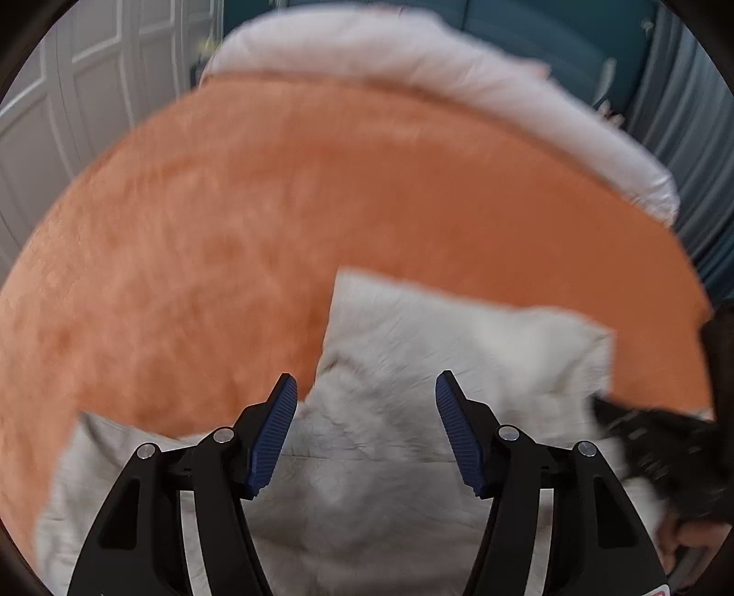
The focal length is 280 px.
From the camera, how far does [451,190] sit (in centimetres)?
30.6

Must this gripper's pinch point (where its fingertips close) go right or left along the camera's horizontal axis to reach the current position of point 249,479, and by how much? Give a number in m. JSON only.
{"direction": "left", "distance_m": 0.031}

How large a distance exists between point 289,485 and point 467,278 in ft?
0.667

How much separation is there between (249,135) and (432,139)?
11.14 inches

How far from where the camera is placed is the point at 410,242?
0.245 m

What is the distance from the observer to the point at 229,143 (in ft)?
1.007

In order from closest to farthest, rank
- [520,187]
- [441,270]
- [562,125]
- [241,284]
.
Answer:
[241,284]
[441,270]
[520,187]
[562,125]

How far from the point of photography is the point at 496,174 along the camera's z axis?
0.362 m

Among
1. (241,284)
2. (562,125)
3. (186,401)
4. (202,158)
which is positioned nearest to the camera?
(186,401)

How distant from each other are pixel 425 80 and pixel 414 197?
0.501 m

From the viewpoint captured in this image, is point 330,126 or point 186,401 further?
point 330,126

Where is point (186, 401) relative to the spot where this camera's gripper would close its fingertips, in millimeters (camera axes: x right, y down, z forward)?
(-113, 24, 11)

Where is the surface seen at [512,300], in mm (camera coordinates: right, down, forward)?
(125, -6, 228)

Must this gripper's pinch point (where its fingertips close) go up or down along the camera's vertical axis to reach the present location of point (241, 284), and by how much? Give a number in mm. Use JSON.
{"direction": "up", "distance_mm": 52}

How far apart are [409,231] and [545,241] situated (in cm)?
18.1

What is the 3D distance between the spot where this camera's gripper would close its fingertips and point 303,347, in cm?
6.4

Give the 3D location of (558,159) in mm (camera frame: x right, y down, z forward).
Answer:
(471, -371, 521)

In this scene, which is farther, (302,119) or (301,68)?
(301,68)

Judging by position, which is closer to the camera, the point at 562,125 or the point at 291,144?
the point at 291,144

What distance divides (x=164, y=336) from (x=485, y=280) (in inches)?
10.27

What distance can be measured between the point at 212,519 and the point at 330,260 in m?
0.196

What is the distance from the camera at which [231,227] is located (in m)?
0.222

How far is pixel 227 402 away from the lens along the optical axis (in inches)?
5.85

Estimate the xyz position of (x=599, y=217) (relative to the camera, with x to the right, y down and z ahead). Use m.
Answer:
(0.438, -0.171, 0.388)

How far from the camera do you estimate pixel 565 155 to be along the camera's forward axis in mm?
543

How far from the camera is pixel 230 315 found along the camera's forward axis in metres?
0.179

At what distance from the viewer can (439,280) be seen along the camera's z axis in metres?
0.226
